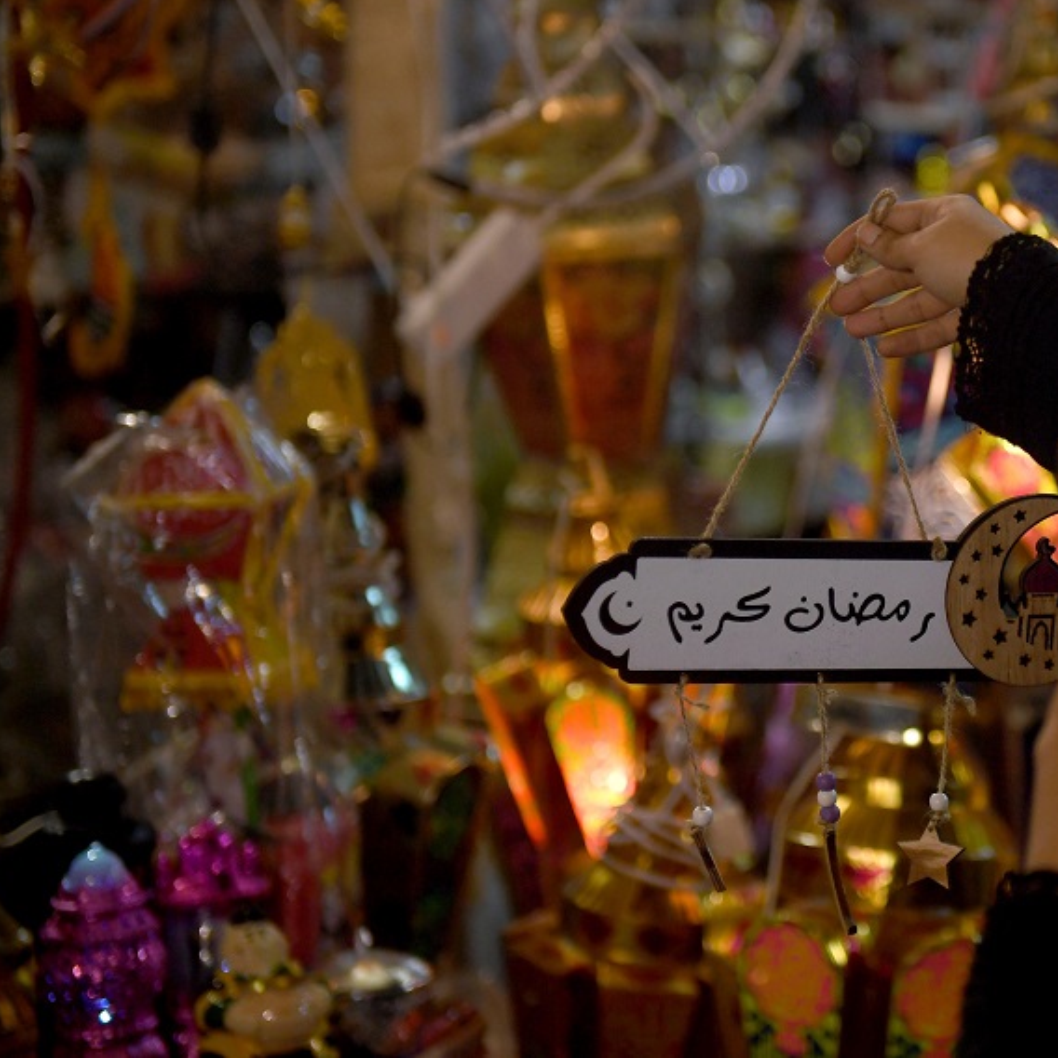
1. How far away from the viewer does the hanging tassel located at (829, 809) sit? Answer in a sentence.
The range from the camera to the hanging tassel located at (829, 809) is 113.9 cm.
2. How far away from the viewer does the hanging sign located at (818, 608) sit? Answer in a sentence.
The range from the camera to the hanging sign located at (818, 608) is 112.3 cm.
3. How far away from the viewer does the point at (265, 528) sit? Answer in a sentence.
The range from the camera to the point at (265, 528) is 137.7 cm.
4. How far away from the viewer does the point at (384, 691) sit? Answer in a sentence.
The range from the camera to the point at (384, 691) is 148.3 cm.
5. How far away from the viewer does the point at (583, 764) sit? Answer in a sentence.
The range from the camera to the point at (583, 764) is 153.7 cm.
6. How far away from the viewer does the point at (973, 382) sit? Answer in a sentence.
The range from the camera to the point at (973, 382) is 118.8 cm.
